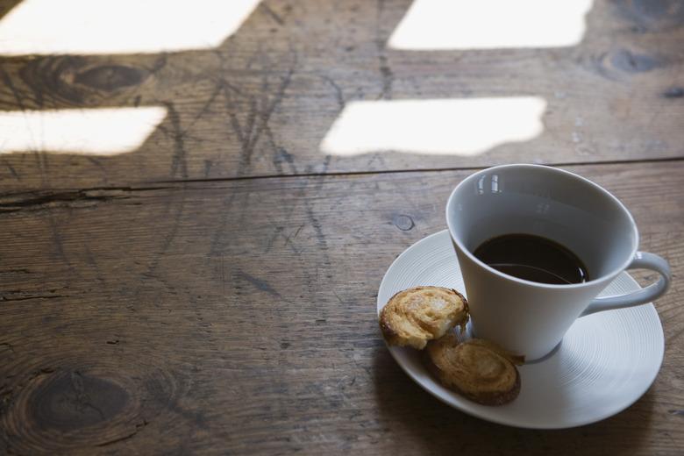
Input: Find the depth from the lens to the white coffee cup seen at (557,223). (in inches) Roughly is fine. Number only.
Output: 23
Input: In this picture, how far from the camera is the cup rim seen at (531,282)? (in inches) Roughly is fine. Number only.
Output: 20
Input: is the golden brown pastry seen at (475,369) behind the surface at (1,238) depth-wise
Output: no
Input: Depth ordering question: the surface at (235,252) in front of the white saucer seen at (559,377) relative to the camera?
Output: no
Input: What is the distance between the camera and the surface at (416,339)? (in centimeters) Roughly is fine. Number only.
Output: 54
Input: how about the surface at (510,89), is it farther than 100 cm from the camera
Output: no
